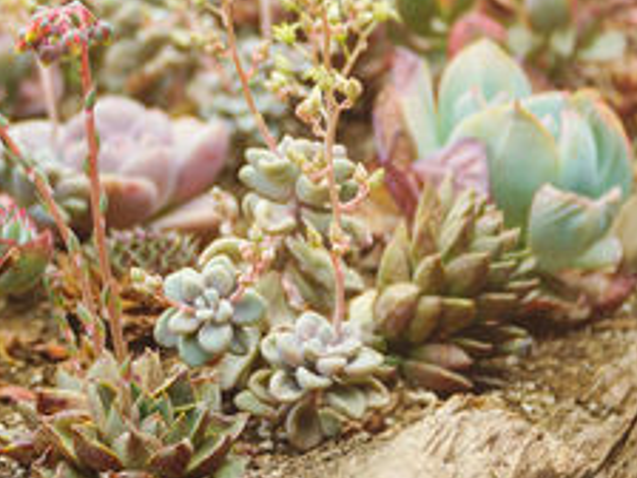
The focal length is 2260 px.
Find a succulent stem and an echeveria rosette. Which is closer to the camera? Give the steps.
Succulent stem: at (98, 211), depth ≈ 101.7 cm
Echeveria rosette: at (516, 152), depth ≈ 117.8 cm
Comparison: 101.7 < 117.8
Answer: succulent stem
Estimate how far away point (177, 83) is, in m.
1.416
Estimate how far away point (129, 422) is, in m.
1.011
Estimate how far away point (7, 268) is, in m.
1.067
